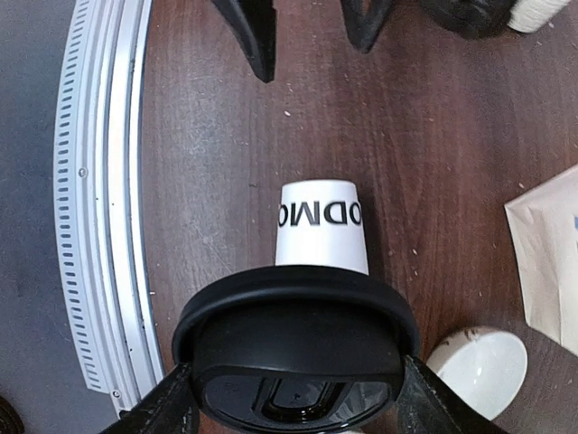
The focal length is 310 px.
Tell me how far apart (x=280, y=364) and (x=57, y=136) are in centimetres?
37.9

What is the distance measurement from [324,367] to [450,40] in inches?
13.69

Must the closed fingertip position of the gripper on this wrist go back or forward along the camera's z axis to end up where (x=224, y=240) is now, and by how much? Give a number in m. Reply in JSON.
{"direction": "forward", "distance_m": 0.196}

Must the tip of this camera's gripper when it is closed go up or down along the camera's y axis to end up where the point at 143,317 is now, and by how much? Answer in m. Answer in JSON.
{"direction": "down", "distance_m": 0.059}

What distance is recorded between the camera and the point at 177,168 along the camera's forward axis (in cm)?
28.6

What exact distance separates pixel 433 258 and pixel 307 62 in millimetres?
231

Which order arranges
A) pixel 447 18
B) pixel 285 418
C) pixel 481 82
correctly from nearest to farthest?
pixel 447 18, pixel 285 418, pixel 481 82

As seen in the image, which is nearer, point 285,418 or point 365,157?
point 285,418

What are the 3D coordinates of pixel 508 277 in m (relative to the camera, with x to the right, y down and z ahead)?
(0.242, 0.070, 0.281)

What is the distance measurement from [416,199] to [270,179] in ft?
0.466

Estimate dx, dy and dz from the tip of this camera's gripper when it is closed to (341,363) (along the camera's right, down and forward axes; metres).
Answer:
(0.010, -0.017, -0.022)

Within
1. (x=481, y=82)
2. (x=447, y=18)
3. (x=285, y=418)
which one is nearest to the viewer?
(x=447, y=18)

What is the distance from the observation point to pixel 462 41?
270 mm

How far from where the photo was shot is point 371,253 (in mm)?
285

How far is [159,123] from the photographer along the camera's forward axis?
0.284 meters

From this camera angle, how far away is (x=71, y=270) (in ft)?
0.961

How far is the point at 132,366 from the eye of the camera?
29.9 cm

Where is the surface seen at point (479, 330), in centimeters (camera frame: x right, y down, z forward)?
(17.5, 10.9, 23.8)

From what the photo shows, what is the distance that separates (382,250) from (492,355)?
0.571 feet

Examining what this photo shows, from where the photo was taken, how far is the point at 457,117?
0.903 ft

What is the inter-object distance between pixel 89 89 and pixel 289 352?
0.364m

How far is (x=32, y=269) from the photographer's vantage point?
0.294 metres

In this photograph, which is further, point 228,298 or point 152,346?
point 152,346

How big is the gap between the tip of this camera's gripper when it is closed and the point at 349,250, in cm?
13.8

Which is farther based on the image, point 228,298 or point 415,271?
point 415,271

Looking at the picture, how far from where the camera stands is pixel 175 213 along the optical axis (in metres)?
0.288

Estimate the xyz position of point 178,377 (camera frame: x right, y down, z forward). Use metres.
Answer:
(-0.034, 0.048, 0.078)
